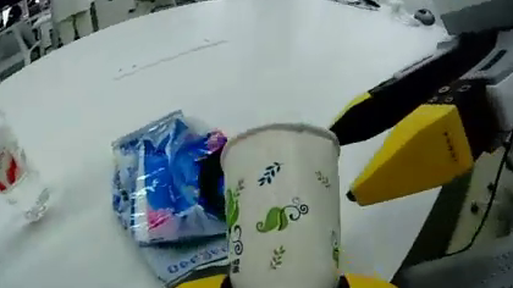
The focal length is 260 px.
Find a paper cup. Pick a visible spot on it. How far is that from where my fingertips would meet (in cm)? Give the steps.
Where the fingertips would meet: pixel (279, 264), depth: about 12.4 cm
Paper cup: pixel (280, 166), depth: about 11.0 cm
Ahead = object depth - fingertip depth = 11.0 - 12.4 = -1.4 cm
Right of the fingertips: about 0.1 cm
Down from the fingertips: about -5.0 cm
Straight-line distance = sqrt(ahead^2 + right^2 + down^2) = sqrt((-1.4)^2 + 0.1^2 + (-5.0)^2) = 5.2 cm
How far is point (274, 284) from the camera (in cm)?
9.5
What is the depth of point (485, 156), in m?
1.633
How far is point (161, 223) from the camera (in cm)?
20.1
